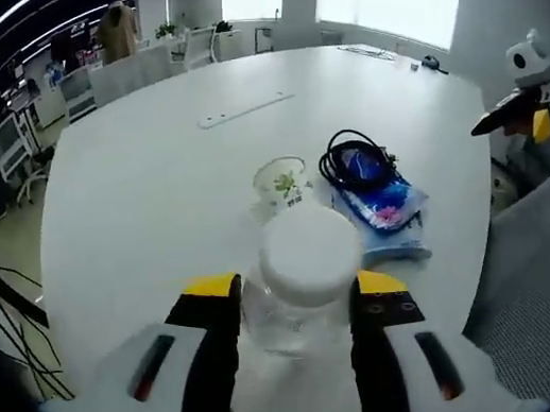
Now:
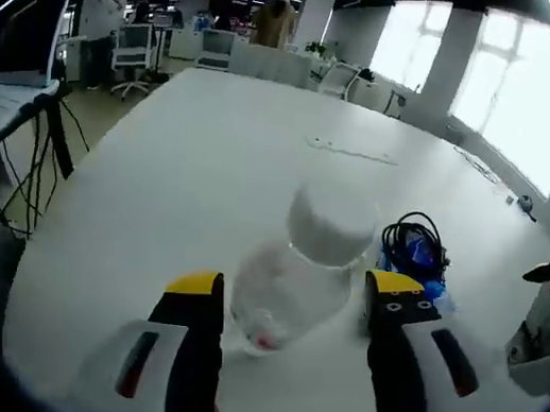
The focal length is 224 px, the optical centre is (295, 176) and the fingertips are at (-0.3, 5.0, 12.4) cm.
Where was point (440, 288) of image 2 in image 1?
[402, 187]
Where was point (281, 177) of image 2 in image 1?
[200, 173]
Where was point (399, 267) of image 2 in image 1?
[355, 190]
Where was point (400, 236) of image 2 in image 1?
[337, 160]
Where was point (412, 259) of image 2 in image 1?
[361, 177]
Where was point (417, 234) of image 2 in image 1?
[351, 149]
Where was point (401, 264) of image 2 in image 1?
[355, 187]
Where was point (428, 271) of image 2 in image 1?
[382, 178]
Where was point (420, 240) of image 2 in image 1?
[357, 154]
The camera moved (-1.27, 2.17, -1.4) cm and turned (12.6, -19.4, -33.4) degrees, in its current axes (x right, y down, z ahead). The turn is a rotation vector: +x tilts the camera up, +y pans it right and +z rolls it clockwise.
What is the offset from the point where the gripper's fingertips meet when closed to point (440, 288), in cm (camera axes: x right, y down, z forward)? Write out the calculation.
Same point in image 1: (402, 187)
Lens distortion: too large to triangulate
Depth by eye ≈ 21.0 cm
Right of the camera ≈ 17.9 cm
Down from the camera ≈ 13.9 cm
Offset = (right, down, depth) - fingertips = (17.9, 13.9, 21.0) - (-0.3, 5.0, 12.4) = (18.2, 8.9, 8.6) cm
If I closed now, would that point be between the fingertips? no
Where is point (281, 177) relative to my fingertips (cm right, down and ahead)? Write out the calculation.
Same point in image 1: (200, 173)
Lens distortion: too large to triangulate
Depth by eye ≈ 38.6 cm
Right of the camera = (x - centre x) * depth / focal length = (281 - 295) * 38.6 / 224 = -2.4 cm
Down from the camera = (y - centre y) * depth / focal length = (177 - 176) * 38.6 / 224 = 0.2 cm
Offset = (right, down, depth) - fingertips = (-2.4, 0.2, 38.6) - (-0.3, 5.0, 12.4) = (-2.1, -4.8, 26.2) cm
If I closed now, would that point be between the fingertips? no
